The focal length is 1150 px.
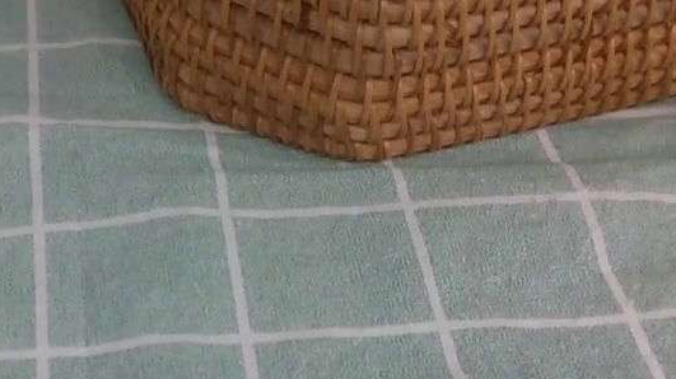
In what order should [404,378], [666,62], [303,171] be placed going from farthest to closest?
[666,62], [303,171], [404,378]

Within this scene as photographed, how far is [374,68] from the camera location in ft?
0.972

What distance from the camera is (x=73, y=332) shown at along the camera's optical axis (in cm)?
26.0

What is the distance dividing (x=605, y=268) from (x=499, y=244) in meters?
0.027

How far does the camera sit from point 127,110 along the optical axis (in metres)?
0.321

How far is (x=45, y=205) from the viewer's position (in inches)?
11.39

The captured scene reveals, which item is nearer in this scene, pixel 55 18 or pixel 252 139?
pixel 252 139

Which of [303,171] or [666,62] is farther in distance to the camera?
[666,62]

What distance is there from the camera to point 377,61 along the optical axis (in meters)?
0.295

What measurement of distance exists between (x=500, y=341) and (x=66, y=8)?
0.563 feet

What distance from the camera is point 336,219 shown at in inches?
11.76

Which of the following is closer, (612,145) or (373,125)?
(373,125)

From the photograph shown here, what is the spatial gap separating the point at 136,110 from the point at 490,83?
97 millimetres

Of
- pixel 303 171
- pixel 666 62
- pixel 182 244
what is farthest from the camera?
pixel 666 62

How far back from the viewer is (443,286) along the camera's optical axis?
285 millimetres

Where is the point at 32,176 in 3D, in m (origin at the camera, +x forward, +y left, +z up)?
(0.297, 0.080, 0.004)

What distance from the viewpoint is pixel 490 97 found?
0.318 meters

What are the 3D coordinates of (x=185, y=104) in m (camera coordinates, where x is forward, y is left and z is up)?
(0.321, 0.043, 0.024)

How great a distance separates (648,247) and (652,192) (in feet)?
0.073

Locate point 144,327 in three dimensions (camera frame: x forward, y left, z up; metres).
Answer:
(0.263, 0.045, -0.032)

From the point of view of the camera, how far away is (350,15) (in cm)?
28.8

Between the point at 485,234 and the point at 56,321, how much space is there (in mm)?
112

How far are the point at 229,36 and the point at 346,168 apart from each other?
47 mm
